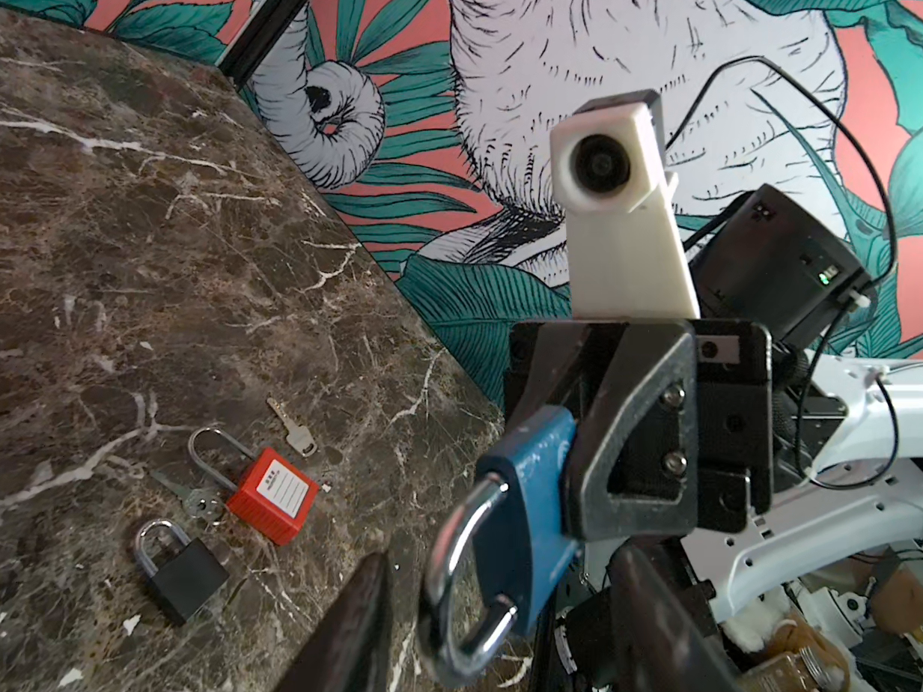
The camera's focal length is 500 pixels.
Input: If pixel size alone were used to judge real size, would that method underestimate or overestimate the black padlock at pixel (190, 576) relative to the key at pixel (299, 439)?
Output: Overestimate
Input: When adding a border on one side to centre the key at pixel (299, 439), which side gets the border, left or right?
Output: Left
